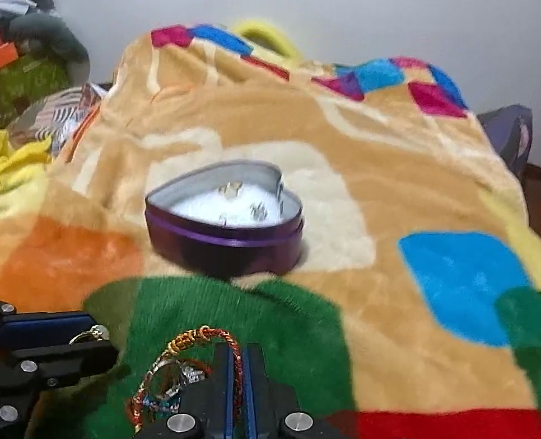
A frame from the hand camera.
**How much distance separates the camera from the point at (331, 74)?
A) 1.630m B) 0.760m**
B

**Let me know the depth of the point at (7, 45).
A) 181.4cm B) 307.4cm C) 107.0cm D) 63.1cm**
C

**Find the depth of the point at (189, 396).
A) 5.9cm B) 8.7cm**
B

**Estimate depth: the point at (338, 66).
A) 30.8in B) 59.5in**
A

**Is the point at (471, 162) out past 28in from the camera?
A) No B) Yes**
A

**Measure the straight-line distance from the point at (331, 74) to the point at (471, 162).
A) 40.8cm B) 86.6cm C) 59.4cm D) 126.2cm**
A

